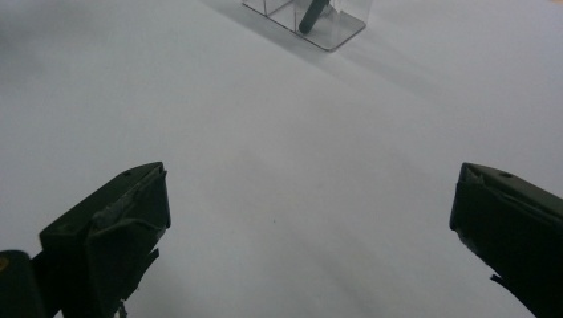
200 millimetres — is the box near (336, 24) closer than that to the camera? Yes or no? No
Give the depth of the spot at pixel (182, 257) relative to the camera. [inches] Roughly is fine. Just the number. 7
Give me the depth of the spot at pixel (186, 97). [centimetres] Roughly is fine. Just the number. 24
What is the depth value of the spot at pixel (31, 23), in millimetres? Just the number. 308
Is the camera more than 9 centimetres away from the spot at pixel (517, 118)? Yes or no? Yes
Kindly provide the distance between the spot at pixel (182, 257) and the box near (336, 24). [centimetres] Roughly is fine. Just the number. 21
